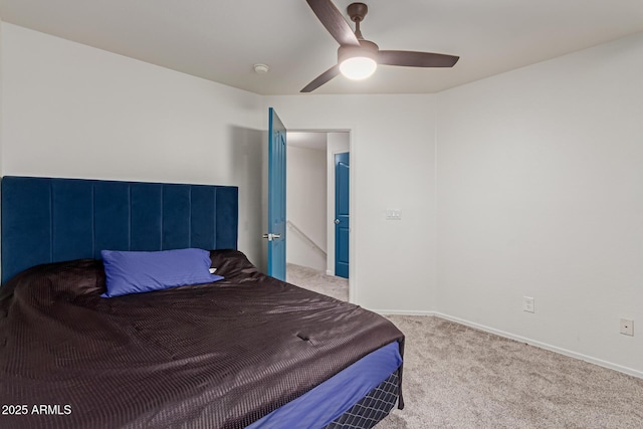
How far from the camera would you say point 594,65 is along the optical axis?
236cm

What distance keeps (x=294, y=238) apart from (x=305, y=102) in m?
3.34

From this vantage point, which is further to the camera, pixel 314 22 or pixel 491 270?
pixel 491 270

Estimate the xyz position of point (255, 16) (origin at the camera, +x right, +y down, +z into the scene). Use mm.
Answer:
(-409, -1231, 1957)

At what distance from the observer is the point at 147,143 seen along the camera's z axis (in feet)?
8.69

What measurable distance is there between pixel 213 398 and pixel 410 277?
9.02 ft

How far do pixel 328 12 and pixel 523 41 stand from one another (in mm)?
1689

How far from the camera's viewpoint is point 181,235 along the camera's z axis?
268cm

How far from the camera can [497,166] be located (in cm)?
291

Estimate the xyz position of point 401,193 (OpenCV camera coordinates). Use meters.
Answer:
(0.87, -0.23, 3.42)

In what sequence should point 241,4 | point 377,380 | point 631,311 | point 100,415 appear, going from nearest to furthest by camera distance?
point 100,415 < point 377,380 < point 241,4 < point 631,311

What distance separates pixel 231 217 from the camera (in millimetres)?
3031

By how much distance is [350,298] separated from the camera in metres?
3.48

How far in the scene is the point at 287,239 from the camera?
6320 millimetres

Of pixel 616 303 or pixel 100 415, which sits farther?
pixel 616 303

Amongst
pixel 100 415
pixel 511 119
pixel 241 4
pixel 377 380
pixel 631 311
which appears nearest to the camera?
pixel 100 415

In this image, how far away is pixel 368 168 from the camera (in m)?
3.45

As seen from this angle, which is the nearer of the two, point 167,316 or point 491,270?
point 167,316

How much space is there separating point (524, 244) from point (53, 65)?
391 centimetres

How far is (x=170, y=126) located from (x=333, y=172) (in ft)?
8.98

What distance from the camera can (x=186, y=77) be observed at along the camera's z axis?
2.86m

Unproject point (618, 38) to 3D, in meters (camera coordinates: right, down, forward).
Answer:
(2.11, -1.25, 2.23)

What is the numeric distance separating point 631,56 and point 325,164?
4.48m
